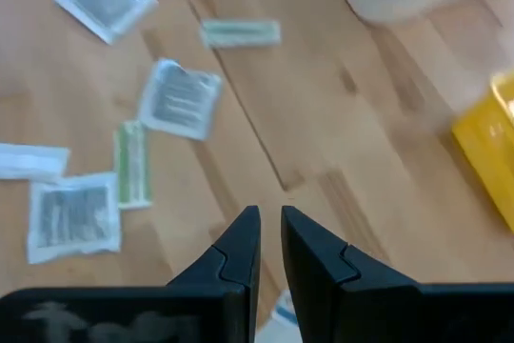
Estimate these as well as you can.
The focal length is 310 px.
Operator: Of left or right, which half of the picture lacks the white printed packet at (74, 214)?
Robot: right
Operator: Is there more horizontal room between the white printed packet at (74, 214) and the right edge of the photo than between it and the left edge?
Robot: yes
